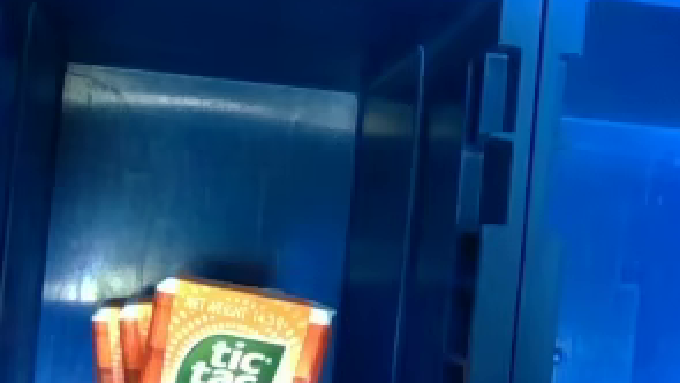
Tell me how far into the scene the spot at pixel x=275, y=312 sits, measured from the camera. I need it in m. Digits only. 0.150
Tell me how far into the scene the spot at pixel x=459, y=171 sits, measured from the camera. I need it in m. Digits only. 0.139
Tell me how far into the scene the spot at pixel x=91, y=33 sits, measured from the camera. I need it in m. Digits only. 0.161
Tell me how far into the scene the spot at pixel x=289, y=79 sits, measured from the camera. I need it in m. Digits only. 0.193
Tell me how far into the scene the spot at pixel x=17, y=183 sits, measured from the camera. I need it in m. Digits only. 0.144
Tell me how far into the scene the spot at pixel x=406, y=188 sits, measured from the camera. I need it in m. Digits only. 0.164
